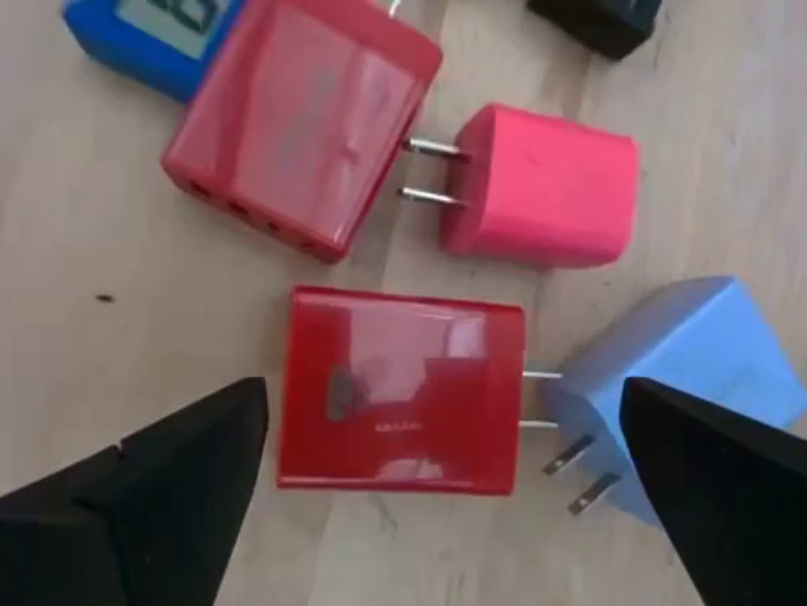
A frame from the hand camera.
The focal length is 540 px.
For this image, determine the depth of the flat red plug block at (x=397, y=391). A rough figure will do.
12 centimetres.

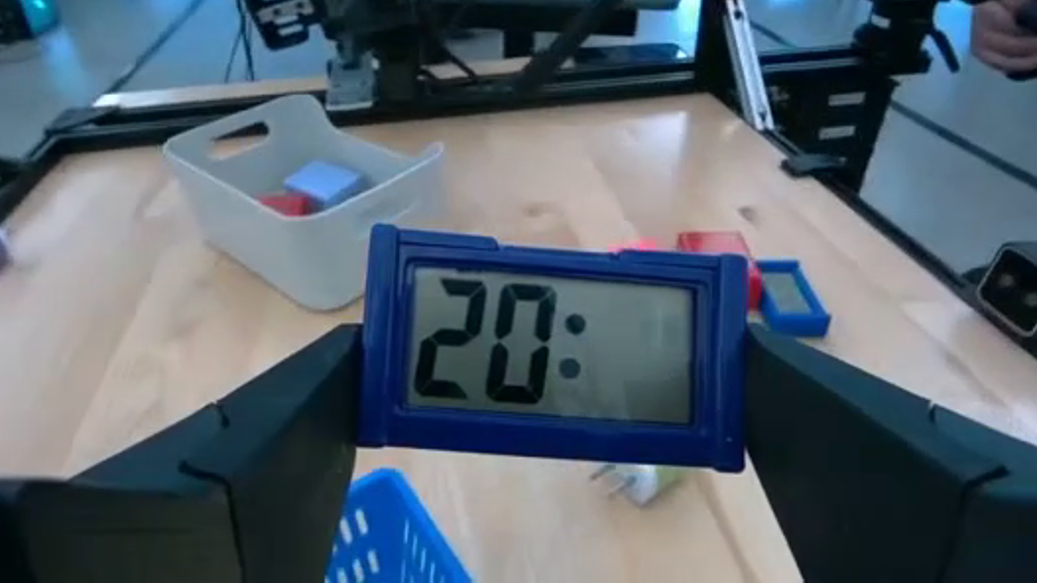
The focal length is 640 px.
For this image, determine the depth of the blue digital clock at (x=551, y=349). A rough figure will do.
10 centimetres.

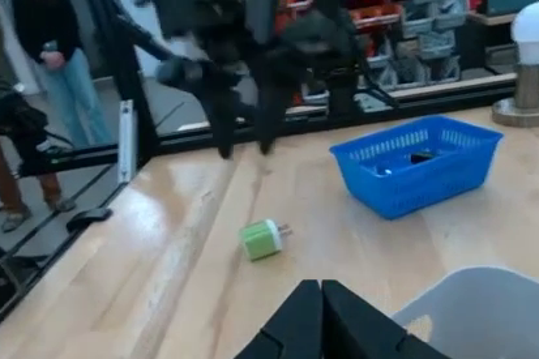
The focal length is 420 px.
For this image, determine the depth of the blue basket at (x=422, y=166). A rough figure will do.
41 centimetres.

